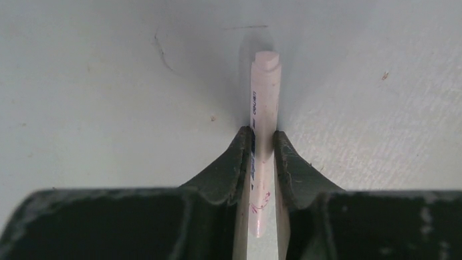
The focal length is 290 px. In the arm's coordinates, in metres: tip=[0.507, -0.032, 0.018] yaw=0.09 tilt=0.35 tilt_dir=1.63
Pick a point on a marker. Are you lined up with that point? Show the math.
Marker: at (265, 66)
Going straight down, the gripper lands at: (265, 133)
Error right in the picture ≈ 0.001 m
Error up in the picture ≈ 0.041 m
Picture right, in the arm's axes = (cos(yaw), sin(yaw)) = (cos(0.09), sin(0.09)) = (0.996, 0.090)
Picture up, in the arm's axes = (-sin(yaw), cos(yaw)) = (-0.090, 0.996)
Move = error right × picture right + error up × picture up = 0.001 × (0.996, 0.090) + 0.041 × (-0.090, 0.996) = (-0.003, 0.041) m
New position = tip + move = (0.507, -0.032) + (-0.003, 0.041) = (0.504, 0.009) m
Length of the move = √((-0.003)² + 0.041²) = 0.041 m
Lined up (within 0.02 m)? 0.041 ≥ 0.02, so no
